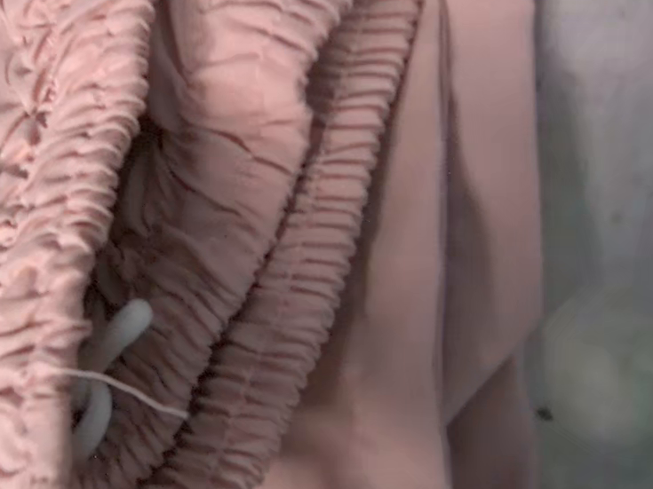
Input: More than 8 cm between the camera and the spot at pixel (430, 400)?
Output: yes
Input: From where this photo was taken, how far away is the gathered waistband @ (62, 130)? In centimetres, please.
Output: around 9.6 cm
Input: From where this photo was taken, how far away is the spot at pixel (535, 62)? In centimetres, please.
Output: around 11.7 cm
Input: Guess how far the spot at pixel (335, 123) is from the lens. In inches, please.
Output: around 4.4 in
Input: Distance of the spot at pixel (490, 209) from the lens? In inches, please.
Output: around 4.6 in
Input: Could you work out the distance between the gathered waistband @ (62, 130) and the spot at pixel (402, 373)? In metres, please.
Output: around 0.072 m
